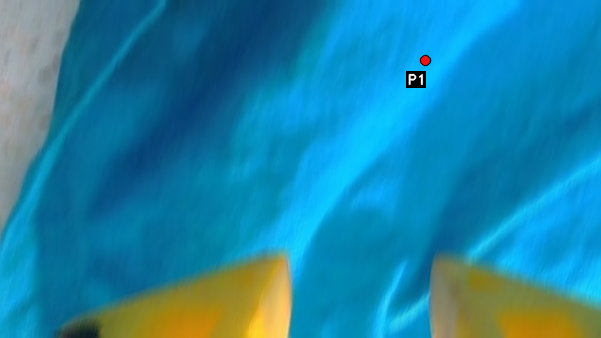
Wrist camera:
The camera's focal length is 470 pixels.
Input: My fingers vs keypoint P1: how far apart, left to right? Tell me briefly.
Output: My estimate is 2.0 cm to the right.
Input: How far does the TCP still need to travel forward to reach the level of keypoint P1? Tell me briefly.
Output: 6.9 cm forward.
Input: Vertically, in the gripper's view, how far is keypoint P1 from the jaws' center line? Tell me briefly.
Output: Jog 2.0 cm up.
